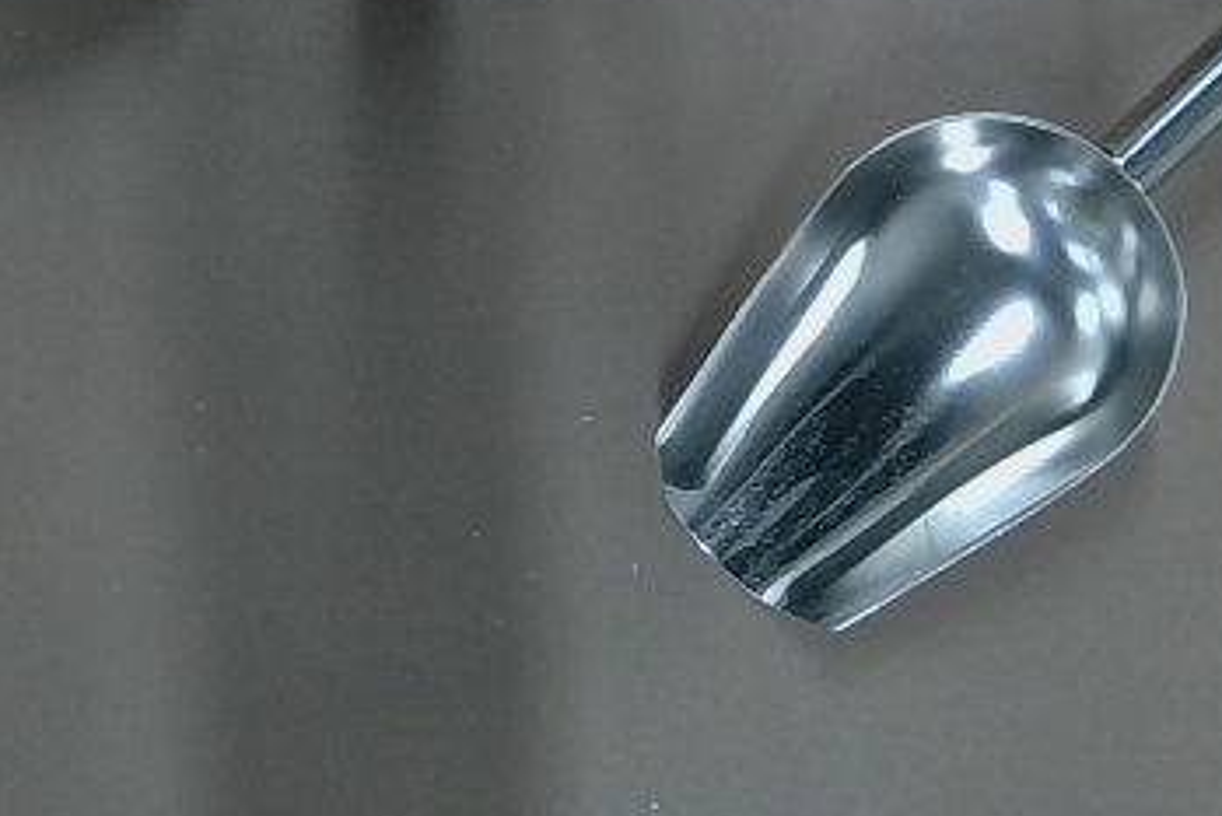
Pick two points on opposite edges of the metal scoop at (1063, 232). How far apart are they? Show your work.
Real span ≈ 8.1 cm
Edge pixels: (984, 113), (1165, 384)
Span in the image = √((1165 − 984)² + (384 − 113)²) = 326 px
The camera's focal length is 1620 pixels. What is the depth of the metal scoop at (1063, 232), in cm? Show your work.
Distance = focal length × real span ÷ span in the image = 1620 × 8.1 ÷ 326 = 40.3 cm
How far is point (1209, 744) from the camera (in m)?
0.436
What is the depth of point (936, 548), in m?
0.422
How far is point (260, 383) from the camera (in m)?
0.443
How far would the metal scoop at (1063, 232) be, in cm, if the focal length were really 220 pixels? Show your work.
Distance = focal length × real span ÷ span in the image = 220 × 8.1 ÷ 326 = 5.5 cm
